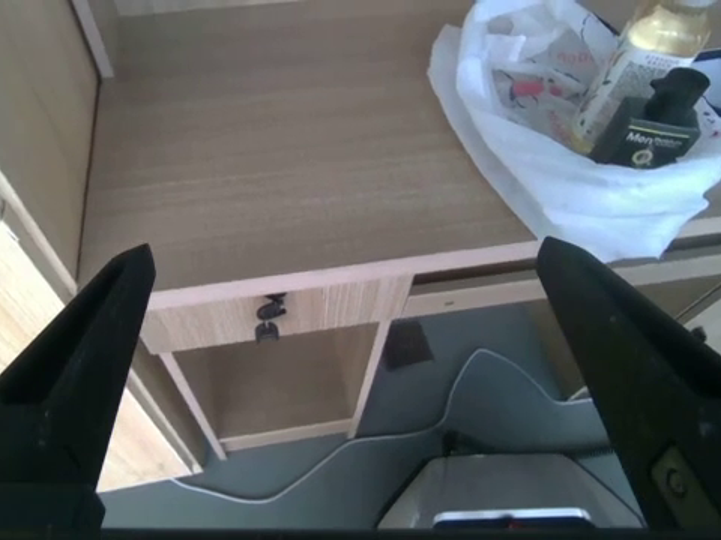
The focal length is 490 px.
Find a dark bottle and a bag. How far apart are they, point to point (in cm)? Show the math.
Dark bottle: pixel (652, 132), depth ~ 41.5 cm
Bag: pixel (515, 65), depth ~ 58.5 cm
Difference in the image plane ~ 13.7 cm
Depth difference = 58.5 - 41.5 = 17.0 cm
Straight-line distance = sqrt(difference in the image plane**2 + depth difference**2) = sqrt(13.7**2 + 17.0**2) = 21.8 cm
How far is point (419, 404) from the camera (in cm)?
109.2
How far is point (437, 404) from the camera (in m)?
1.092
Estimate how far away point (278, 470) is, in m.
1.005
